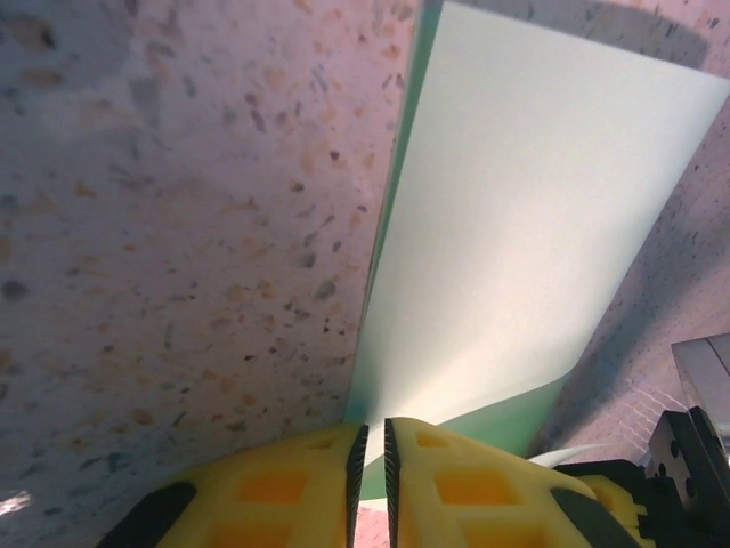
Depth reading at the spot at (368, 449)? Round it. ~0.10 meters
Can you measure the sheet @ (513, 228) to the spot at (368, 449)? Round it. ~0.06 meters
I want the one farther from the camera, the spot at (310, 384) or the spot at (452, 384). the spot at (452, 384)
